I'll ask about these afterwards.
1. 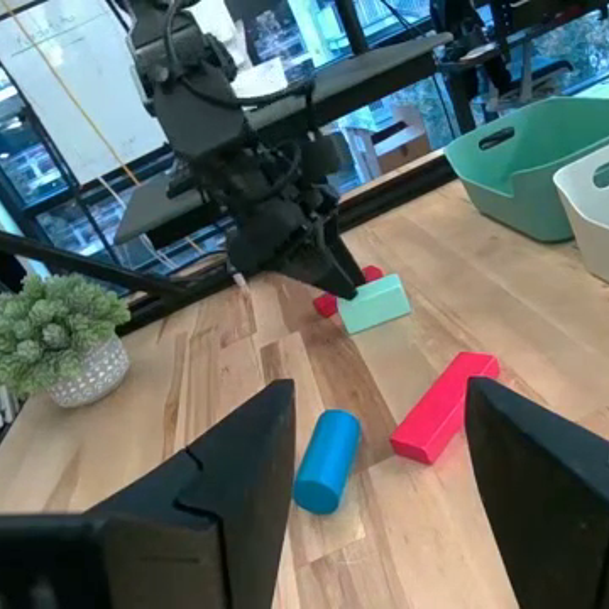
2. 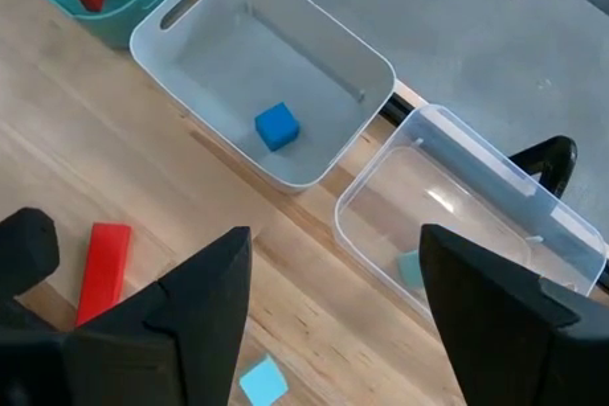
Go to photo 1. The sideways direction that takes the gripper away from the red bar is left.
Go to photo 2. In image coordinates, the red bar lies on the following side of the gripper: left.
